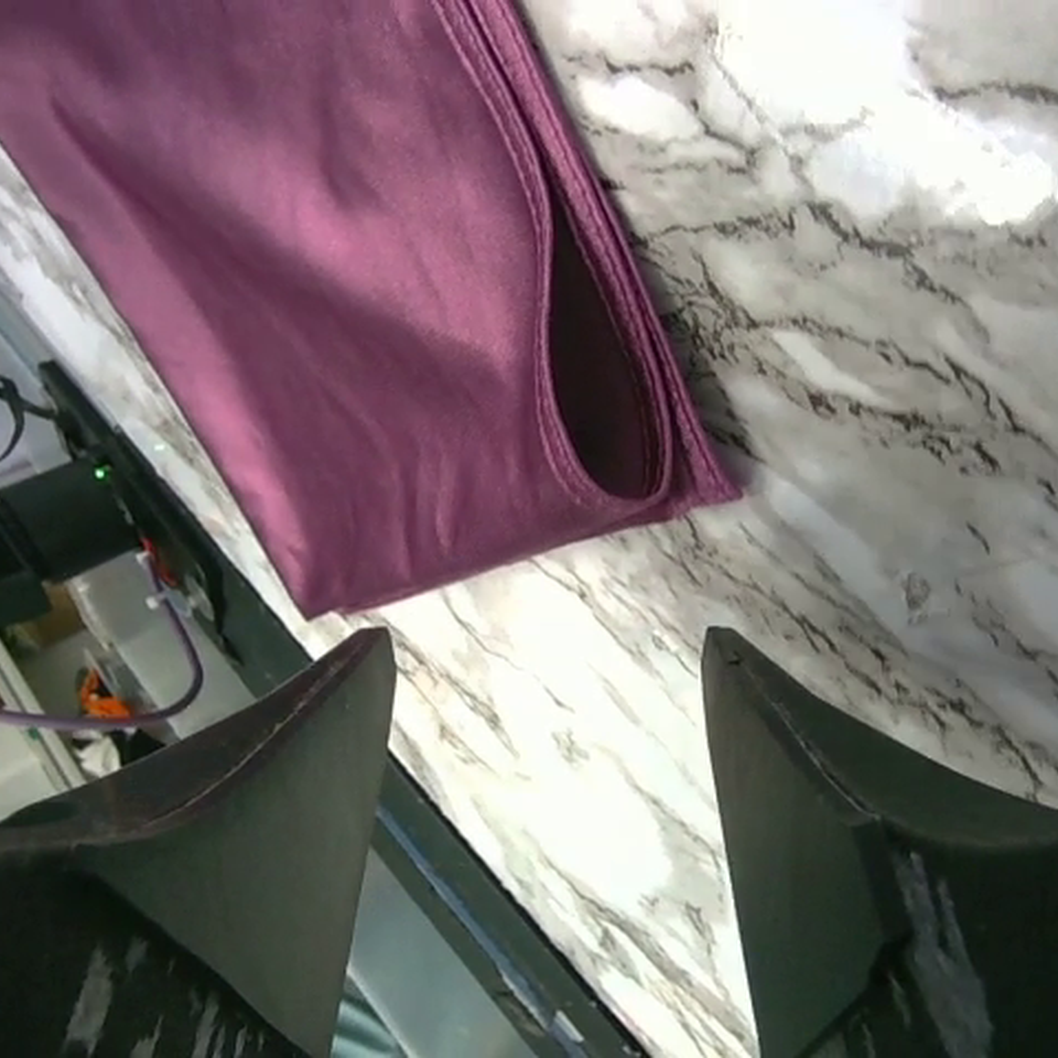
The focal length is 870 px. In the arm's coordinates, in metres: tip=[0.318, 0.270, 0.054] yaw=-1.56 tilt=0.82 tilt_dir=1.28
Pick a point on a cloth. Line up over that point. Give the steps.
Cloth: pixel (342, 219)
Spot straight below the gripper: (694, 547)
Offset right in the image ≈ -0.103 m
Offset up in the image ≈ 0.044 m
Image right, in the arm's axes = (cos(yaw), sin(yaw)) = (cos(-1.56), sin(-1.56)) = (0.011, -1.000)
Image up, in the arm's axes = (-sin(yaw), cos(yaw)) = (1.000, 0.011)
Move = offset right × image right + offset up × image up = -0.103 × (0.011, -1.000) + 0.044 × (1.000, 0.011) = (0.043, 0.103) m
Target = tip + move = (0.318, 0.270) + (0.043, 0.103) = (0.361, 0.373) m
Distance to move = √(0.043² + 0.103²) = 0.112 m
Lined up to begin with (within 0.02 m)? 0.112 ≥ 0.02, so no
